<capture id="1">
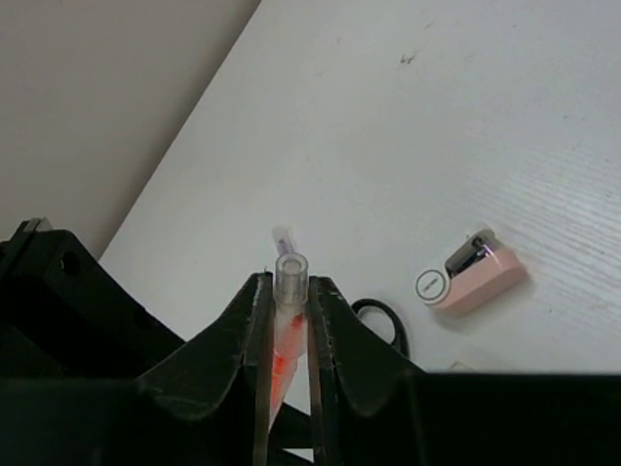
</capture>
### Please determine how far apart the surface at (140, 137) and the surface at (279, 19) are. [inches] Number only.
8.8

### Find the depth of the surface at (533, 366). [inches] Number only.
13.7

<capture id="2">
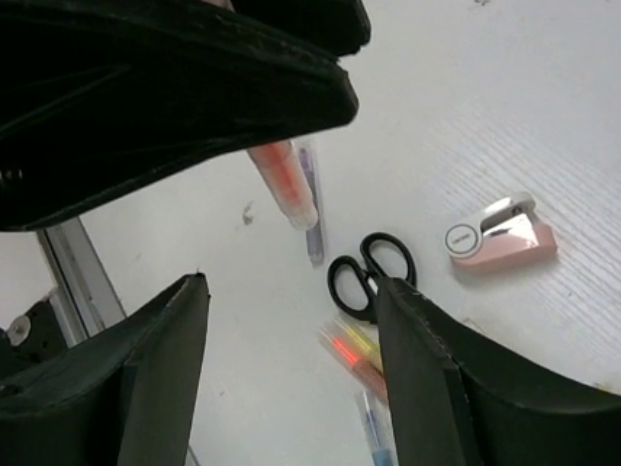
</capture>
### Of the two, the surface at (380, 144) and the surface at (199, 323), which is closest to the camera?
surface at (199, 323)

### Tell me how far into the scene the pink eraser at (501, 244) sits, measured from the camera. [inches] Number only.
14.5

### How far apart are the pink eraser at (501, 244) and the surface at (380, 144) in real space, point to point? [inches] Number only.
5.6

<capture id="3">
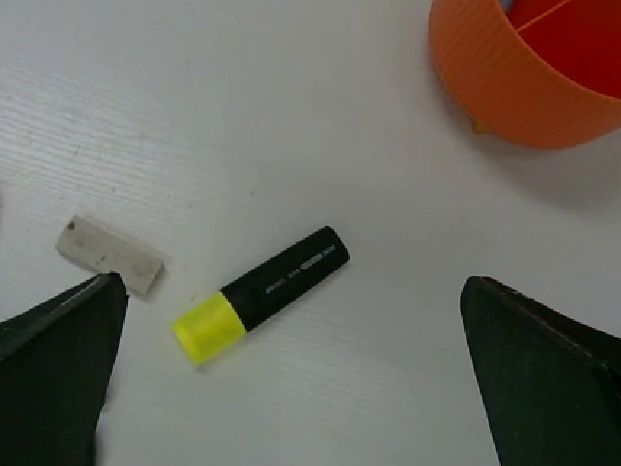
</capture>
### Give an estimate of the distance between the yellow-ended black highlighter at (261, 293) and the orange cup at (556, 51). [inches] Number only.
8.4

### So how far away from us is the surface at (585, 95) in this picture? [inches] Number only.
11.2

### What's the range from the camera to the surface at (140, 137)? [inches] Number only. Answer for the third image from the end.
27.5

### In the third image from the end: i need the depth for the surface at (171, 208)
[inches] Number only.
25.7

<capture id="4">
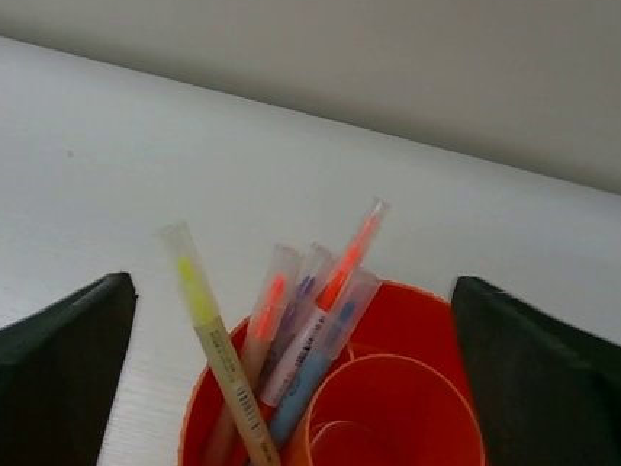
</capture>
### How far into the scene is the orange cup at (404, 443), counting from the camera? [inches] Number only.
10.3

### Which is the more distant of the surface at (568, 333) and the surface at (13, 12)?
surface at (13, 12)

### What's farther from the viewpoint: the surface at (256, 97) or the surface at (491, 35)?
surface at (256, 97)

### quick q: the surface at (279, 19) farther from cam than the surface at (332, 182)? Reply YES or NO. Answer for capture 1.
YES.

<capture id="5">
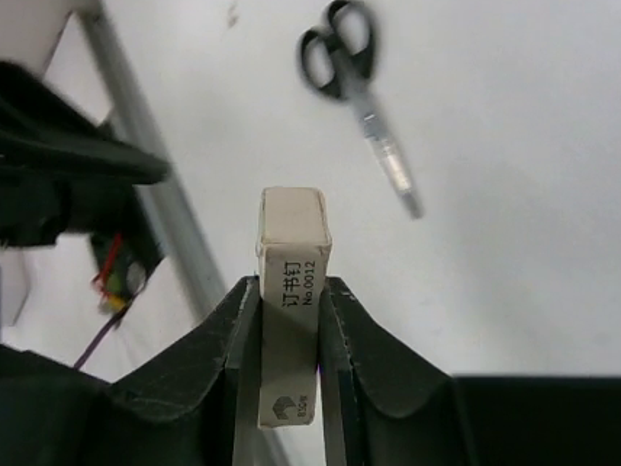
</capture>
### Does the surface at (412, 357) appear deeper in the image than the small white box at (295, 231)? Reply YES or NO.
NO.

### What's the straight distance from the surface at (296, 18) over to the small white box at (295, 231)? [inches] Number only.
12.9

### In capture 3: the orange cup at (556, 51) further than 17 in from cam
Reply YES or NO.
NO.

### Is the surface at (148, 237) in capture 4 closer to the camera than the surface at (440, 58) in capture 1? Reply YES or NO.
YES.

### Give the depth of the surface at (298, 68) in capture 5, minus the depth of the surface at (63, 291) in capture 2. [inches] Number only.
-5.1

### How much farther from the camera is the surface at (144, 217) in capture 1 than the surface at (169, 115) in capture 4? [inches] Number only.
10.7

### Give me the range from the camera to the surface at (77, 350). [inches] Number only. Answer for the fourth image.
4.4

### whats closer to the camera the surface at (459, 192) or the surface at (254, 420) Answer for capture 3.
surface at (254, 420)

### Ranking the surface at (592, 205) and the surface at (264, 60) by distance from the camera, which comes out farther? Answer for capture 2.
surface at (592, 205)

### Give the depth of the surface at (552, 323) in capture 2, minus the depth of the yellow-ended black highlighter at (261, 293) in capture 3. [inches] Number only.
2.1

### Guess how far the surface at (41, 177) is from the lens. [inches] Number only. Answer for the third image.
12.1

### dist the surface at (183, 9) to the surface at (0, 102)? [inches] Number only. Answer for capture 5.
15.1

